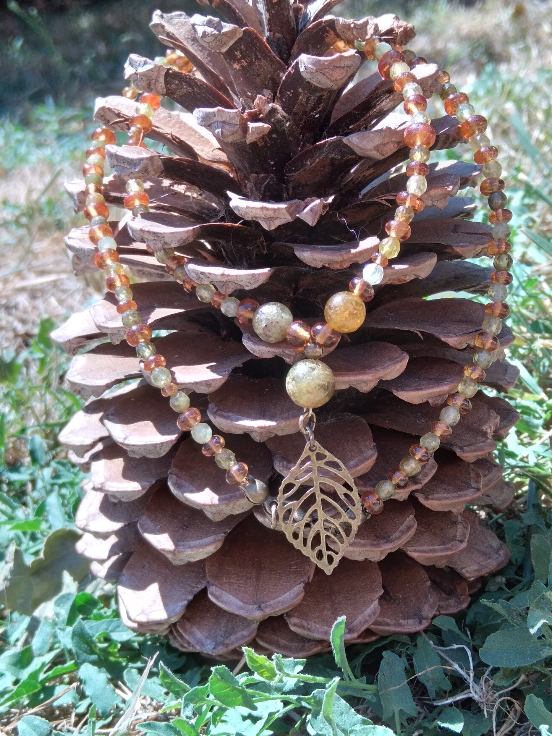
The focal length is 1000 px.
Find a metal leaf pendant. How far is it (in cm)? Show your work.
Position in the image: (319, 506)
Edges: (313, 440), (327, 574)
Size in pixels = √((327 − 313)² + (574 − 440)²) = 135 px
Actual size ≈ 2.5 cm
Depth = focal length × actual size ÷ size in pixels = 1000 × 2.5 ÷ 135 = 18.5 cm
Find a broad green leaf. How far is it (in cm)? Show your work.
Position in the image: (394, 689)
Edges: (388, 651), (399, 717)
Size in pixels = √((399 − 388)² + (717 − 651)²) = 67 px
Actual size ≈ 1.2 cm
Depth = focal length × actual size ÷ size in pixels = 1000 × 1.2 ÷ 67 = 17.9 cm
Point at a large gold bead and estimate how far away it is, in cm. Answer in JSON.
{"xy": [310, 383], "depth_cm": 17.3}
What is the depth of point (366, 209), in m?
0.19
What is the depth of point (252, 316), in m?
0.18
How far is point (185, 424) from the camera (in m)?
0.19
